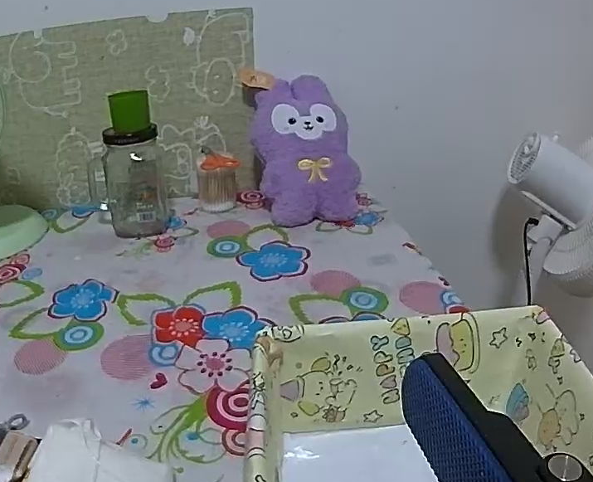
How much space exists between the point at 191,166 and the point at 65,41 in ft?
0.912

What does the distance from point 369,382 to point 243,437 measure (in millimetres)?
104

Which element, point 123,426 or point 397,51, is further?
point 397,51

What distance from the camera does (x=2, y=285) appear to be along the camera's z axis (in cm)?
53.8

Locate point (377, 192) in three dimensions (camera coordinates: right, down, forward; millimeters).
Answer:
(140, -80, 864)

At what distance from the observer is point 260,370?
0.899 ft

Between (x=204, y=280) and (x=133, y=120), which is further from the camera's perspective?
(x=133, y=120)

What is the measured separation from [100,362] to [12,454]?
164 mm

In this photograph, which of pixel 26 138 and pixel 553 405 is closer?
pixel 553 405

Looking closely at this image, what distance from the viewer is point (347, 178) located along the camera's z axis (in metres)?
0.691

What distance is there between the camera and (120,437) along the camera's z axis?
1.129 ft

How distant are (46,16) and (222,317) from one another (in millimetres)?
518

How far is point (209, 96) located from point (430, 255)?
0.496 meters

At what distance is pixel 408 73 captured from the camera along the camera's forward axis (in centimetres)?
79.0

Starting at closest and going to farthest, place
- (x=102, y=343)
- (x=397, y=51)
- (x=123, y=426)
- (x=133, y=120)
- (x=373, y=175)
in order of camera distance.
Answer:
(x=123, y=426) < (x=102, y=343) < (x=133, y=120) < (x=397, y=51) < (x=373, y=175)

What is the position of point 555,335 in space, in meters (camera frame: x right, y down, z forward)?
(0.169, 0.061, 0.296)

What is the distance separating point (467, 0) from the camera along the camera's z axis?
2.482 feet

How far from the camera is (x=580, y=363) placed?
0.266 metres

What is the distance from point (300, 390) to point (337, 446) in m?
0.052

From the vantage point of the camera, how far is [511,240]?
0.972m

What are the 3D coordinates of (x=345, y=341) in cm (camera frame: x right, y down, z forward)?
(3.1, 6.2, 31.2)

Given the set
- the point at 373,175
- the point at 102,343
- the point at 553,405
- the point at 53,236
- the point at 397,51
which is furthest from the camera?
the point at 373,175

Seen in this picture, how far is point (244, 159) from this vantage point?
79.6cm
